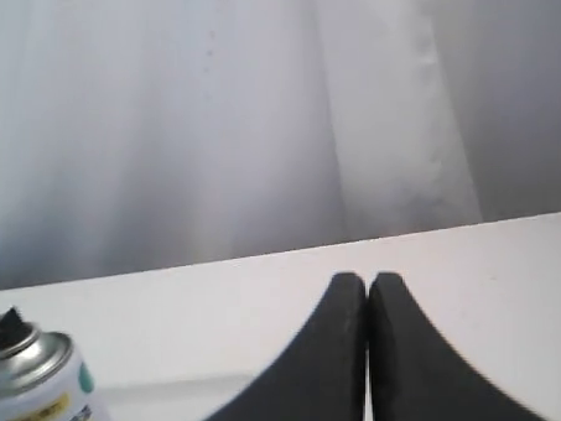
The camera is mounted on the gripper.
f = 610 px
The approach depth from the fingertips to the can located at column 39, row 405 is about 7 in.
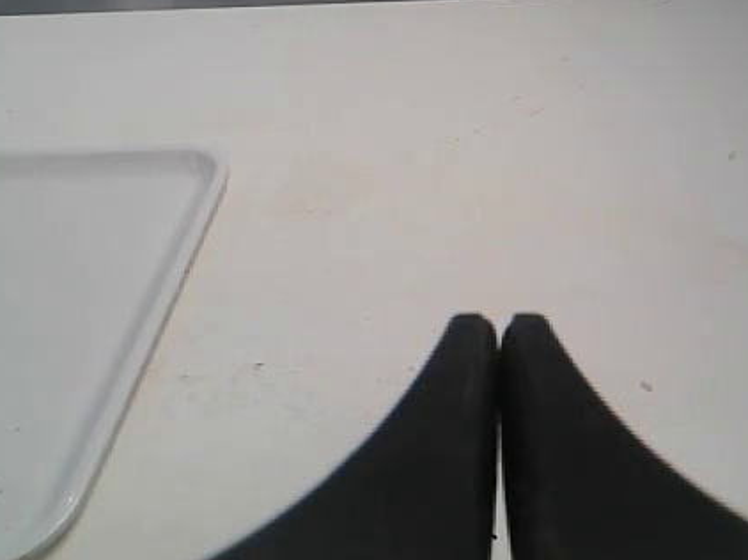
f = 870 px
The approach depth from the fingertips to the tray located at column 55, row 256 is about 12 in.
